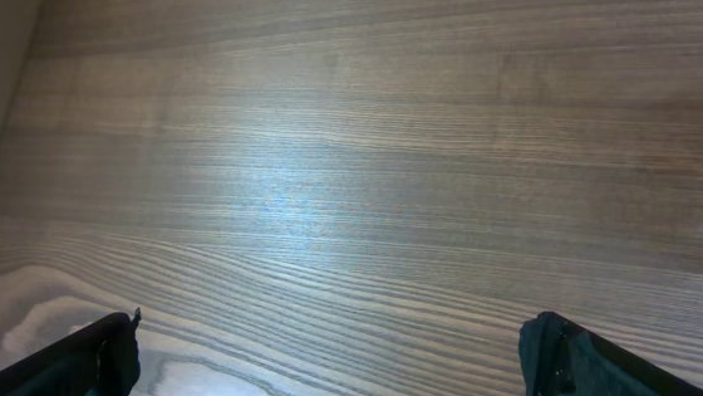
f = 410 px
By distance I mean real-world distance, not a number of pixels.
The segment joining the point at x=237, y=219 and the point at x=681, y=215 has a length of 15.1 inches.
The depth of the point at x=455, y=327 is 13.6 inches.
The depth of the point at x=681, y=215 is 12.8 inches.
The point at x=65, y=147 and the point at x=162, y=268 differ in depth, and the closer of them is the point at x=162, y=268.
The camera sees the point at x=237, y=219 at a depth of 16.3 inches.
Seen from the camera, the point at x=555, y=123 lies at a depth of 14.2 inches.
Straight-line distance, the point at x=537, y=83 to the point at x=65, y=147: 21.3 inches.
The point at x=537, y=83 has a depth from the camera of 14.6 inches.
